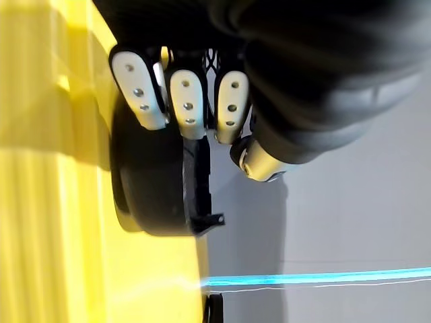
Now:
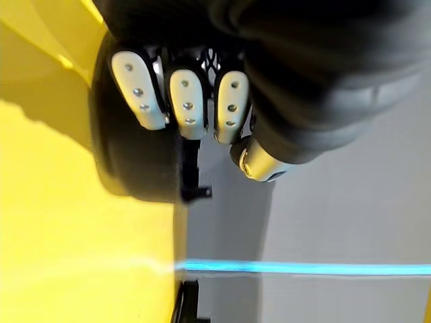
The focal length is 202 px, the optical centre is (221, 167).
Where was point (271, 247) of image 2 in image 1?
[290, 258]
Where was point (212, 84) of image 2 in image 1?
on the gripper
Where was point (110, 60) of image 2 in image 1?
on the gripper
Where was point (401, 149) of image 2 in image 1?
[406, 153]
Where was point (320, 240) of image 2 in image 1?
[337, 248]
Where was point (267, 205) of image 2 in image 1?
[281, 218]
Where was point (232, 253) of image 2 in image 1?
[253, 266]
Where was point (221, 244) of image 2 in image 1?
[241, 259]
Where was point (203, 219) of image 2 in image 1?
[222, 236]
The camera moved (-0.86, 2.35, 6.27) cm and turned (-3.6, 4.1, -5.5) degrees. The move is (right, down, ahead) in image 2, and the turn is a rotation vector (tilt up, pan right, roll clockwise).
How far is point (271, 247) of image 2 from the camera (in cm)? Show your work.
Match in image 1: (290, 258)
Lens distortion: small
Corrected for the turn = (290, 258) rotated by (3.6, -4.1, 5.5) degrees = (265, 247)
Parallax in x = 265 - 271 = -6 px, too small to triangulate
Depth by eye: about 71.8 cm
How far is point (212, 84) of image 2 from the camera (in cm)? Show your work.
Match in image 1: it moves with the camera, so can't triangulate
Depth by eye: about 8.9 cm
